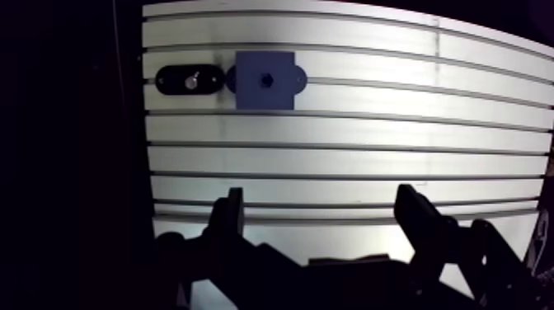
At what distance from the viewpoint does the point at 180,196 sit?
51.0 cm

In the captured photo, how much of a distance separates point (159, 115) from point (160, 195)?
136 mm

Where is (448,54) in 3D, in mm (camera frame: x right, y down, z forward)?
(299, -170, 434)

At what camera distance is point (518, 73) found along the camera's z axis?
0.437 metres

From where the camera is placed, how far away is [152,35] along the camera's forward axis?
0.441 meters

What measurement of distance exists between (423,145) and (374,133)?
92mm

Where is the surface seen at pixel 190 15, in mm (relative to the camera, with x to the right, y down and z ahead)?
(-113, -219, 439)

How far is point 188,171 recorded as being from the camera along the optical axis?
498 mm

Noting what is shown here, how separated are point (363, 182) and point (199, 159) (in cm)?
26.4

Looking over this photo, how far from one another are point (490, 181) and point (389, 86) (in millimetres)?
285

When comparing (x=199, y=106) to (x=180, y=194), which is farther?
(x=180, y=194)

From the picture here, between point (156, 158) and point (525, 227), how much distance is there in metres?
0.758

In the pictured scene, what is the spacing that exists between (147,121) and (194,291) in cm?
32.2

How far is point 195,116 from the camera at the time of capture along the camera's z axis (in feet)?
1.555

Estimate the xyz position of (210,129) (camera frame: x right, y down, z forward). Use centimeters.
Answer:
(-8.3, -4.4, 47.9)

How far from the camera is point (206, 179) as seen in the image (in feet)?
1.642

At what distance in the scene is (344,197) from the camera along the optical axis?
503 mm

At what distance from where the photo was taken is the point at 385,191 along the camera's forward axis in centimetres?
49.9

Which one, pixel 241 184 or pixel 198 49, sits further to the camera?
pixel 241 184

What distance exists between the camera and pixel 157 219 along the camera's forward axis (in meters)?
0.509

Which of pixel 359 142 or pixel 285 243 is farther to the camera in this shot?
pixel 285 243
